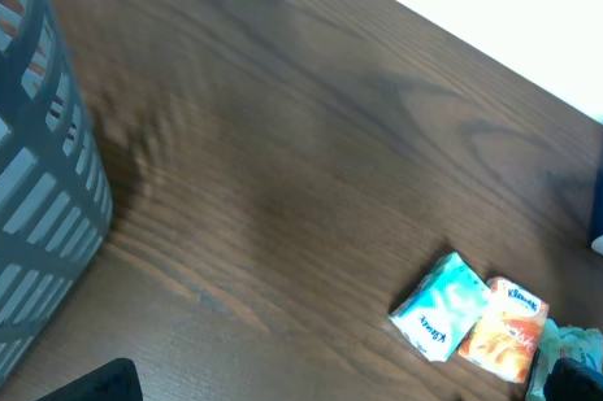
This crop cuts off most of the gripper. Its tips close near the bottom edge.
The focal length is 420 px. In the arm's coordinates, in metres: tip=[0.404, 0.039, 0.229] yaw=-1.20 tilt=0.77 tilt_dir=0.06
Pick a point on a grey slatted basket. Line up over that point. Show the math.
Grey slatted basket: pixel (14, 183)
Going straight down, the gripper lands at: (246, 358)
Gap right in the image ≈ -0.103 m
Gap up in the image ≈ 0.066 m
Image right, in the arm's axes = (cos(yaw), sin(yaw)) = (cos(-1.20), sin(-1.20)) = (0.362, -0.932)
Image up, in the arm's axes = (-sin(yaw), cos(yaw)) = (0.932, 0.362)
Move = gap right * image right + gap up * image up = -0.103 * (0.362, -0.932) + 0.066 * (0.932, 0.362) = (0.024, 0.120) m
Target = tip + move = (0.404, 0.039) + (0.024, 0.120) = (0.428, 0.159) m
Length of the move = sqrt(0.024^2 + 0.120^2) = 0.122 m
Lined up before moving (within 0.02 m)? 0.122 >= 0.02, so no
